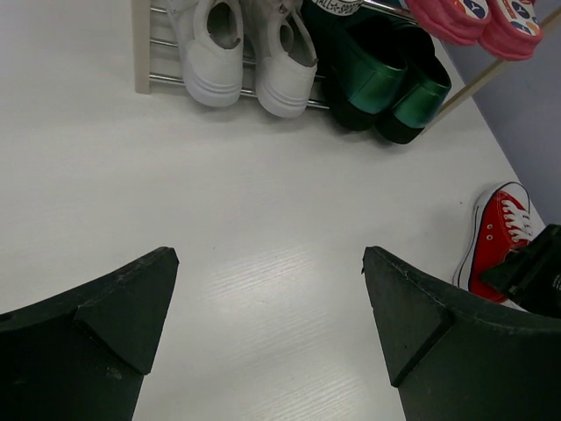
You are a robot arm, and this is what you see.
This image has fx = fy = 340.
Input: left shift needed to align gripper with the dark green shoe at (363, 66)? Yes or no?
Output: no
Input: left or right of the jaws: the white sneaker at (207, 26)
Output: Compared with the jaws, the white sneaker at (207, 26) is off to the left.
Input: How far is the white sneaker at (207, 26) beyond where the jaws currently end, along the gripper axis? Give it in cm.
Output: Along the tool axis, the white sneaker at (207, 26) sits beyond the tool tip by 33.5 centimetres.
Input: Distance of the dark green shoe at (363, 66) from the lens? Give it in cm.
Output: The distance between the camera and the dark green shoe at (363, 66) comes out to 43.6 centimetres.
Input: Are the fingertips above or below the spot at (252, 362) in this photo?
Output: The fingertips appear above the spot at (252, 362) in the photo.
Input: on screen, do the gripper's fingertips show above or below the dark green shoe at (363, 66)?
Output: In the camera image, the gripper's fingertips are below the dark green shoe at (363, 66).
